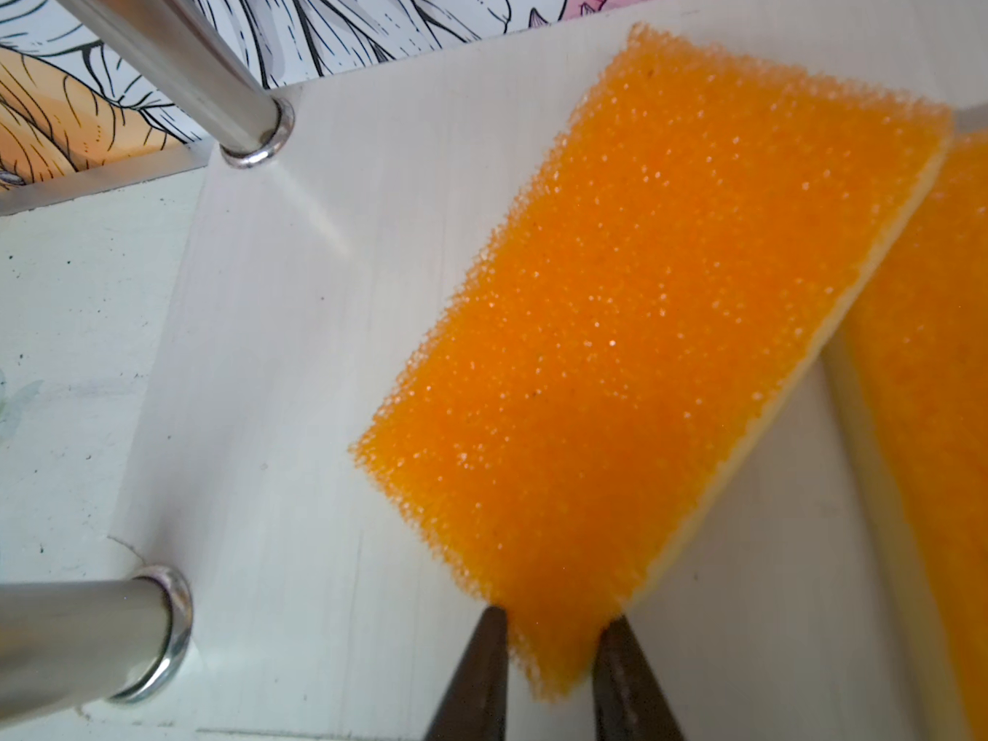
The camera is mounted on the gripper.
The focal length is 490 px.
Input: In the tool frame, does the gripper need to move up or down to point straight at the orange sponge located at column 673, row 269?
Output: Up.
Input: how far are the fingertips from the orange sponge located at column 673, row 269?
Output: 6.9cm.
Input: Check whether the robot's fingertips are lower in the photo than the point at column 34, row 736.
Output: No.
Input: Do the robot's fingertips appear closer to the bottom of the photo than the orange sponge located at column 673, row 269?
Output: Yes.
